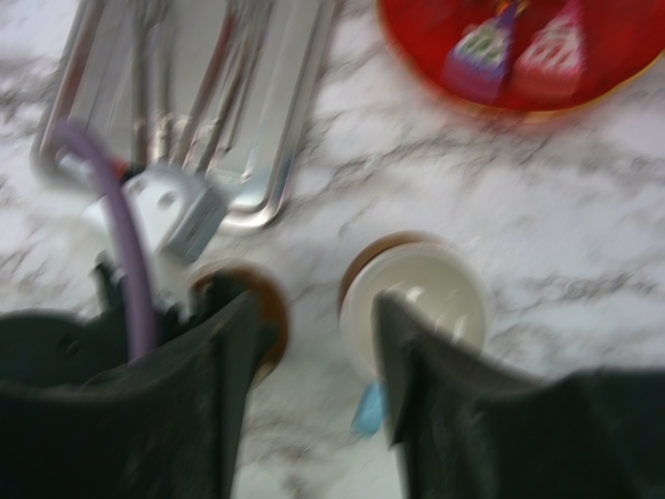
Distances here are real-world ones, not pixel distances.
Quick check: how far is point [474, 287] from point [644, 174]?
approximately 0.214m
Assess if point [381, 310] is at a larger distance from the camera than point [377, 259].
no
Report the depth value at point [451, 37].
approximately 0.359m
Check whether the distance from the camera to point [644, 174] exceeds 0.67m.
no
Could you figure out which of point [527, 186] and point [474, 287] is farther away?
point [527, 186]
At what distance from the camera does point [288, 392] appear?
approximately 0.342m
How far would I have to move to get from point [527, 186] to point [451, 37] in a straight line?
approximately 0.148m
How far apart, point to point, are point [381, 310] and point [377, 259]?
approximately 0.103m
